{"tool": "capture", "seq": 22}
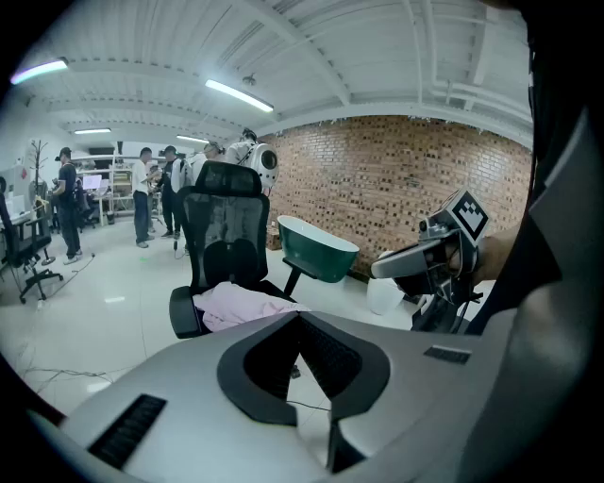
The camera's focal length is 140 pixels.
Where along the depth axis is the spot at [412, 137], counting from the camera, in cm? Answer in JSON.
{"value_cm": 136}
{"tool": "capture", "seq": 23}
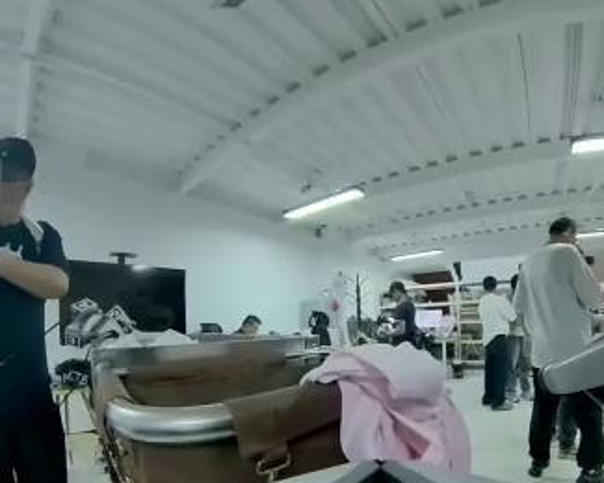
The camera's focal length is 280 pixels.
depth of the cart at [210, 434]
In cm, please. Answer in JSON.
{"value_cm": 16}
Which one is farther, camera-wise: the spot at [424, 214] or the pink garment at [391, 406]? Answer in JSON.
{"value": "spot at [424, 214]"}
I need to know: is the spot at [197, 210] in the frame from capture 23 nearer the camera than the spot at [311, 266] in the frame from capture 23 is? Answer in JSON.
{"value": true}
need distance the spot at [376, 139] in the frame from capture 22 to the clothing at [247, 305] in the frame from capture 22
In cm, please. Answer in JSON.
{"value_cm": 246}
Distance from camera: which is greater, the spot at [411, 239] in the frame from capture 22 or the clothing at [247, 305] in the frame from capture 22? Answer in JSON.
{"value": "spot at [411, 239] in the frame from capture 22"}
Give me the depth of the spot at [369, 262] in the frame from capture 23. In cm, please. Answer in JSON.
{"value_cm": 573}
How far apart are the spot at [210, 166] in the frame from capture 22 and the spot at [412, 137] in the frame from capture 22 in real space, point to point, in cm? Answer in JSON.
{"value_cm": 233}
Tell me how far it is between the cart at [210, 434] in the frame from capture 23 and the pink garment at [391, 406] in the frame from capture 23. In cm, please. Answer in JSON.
{"value_cm": 15}
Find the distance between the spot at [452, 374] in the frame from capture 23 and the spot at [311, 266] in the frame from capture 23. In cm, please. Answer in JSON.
{"value_cm": 313}
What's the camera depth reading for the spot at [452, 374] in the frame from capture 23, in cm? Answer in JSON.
{"value_cm": 391}
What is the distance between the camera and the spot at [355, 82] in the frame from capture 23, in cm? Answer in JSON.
{"value_cm": 188}
